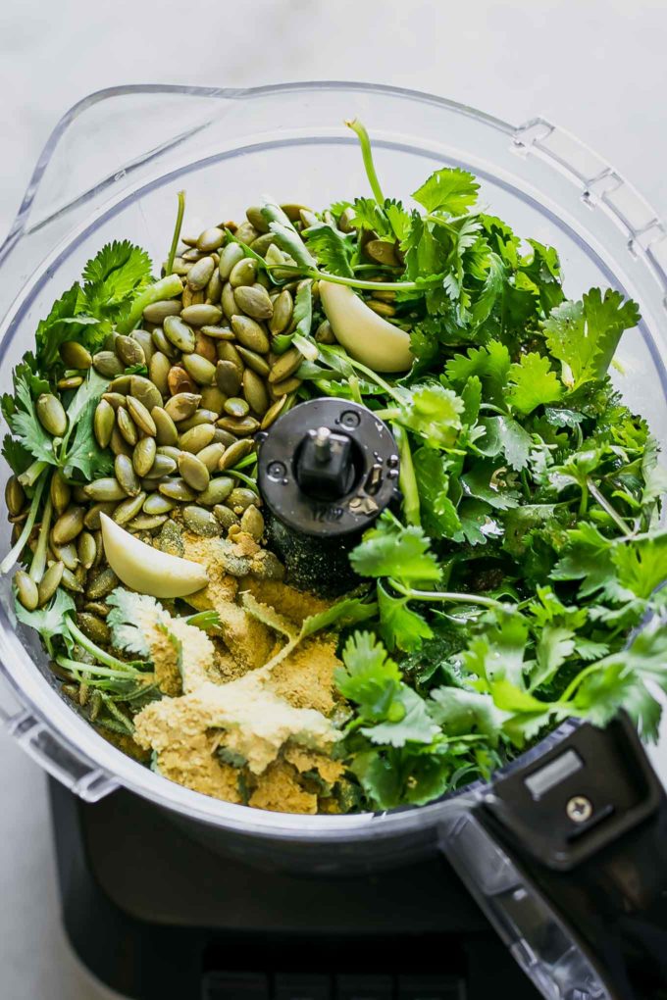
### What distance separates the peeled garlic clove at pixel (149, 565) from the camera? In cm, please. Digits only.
45

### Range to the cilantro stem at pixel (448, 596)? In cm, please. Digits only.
42

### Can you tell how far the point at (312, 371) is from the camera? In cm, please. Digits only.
47

